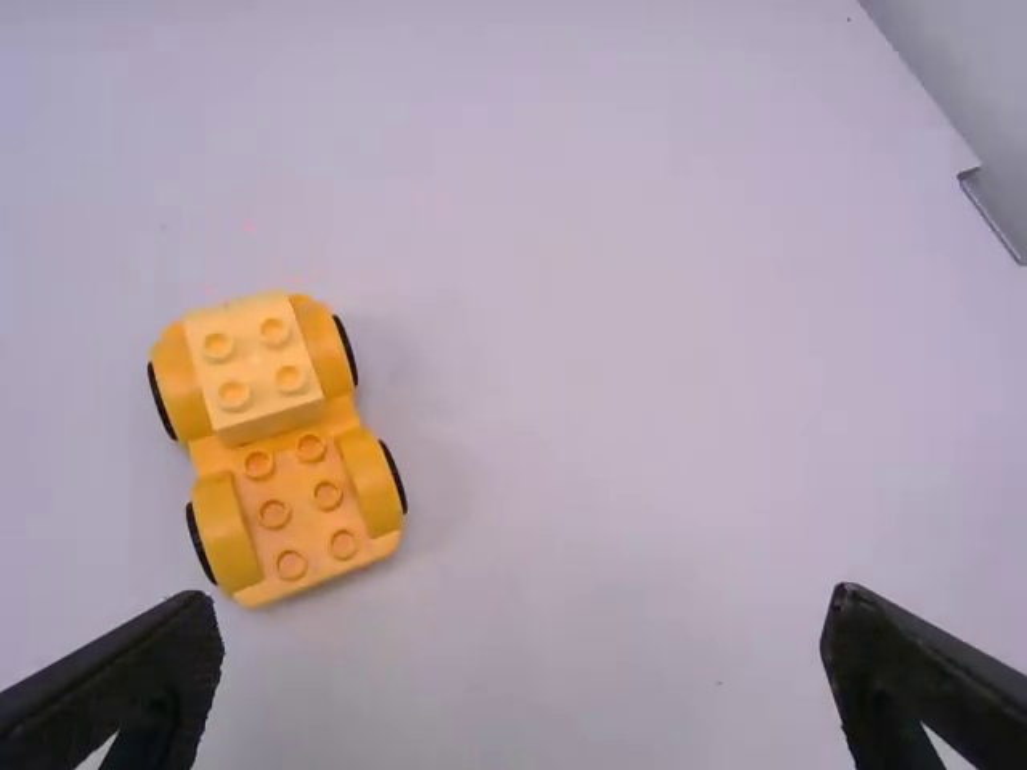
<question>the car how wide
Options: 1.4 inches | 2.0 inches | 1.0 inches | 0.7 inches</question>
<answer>2.0 inches</answer>
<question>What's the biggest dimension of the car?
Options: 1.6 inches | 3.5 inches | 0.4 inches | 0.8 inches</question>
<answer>3.5 inches</answer>
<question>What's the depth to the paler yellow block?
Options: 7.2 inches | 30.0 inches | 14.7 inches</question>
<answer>7.2 inches</answer>
